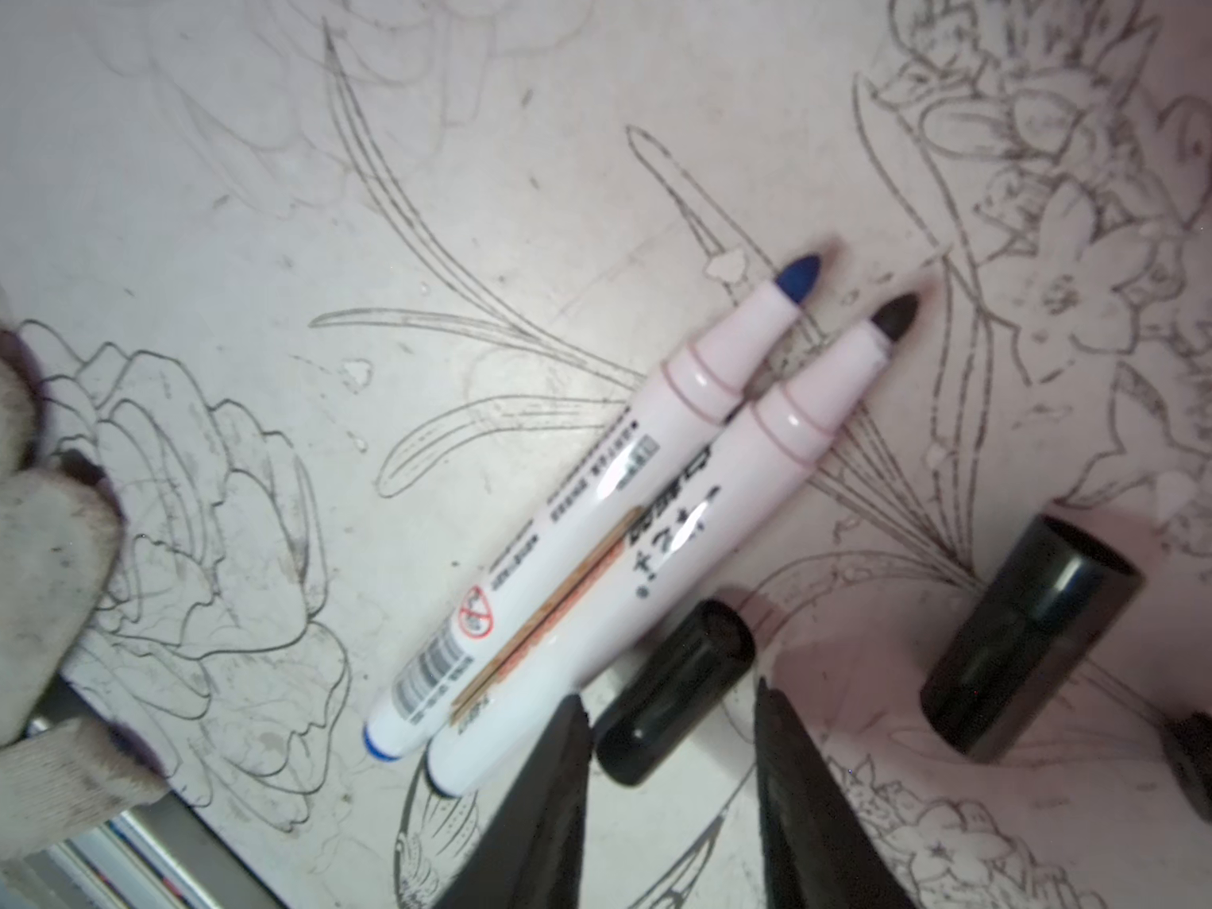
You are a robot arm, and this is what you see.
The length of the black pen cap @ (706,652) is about 36 mm.
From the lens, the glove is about 164 mm away.
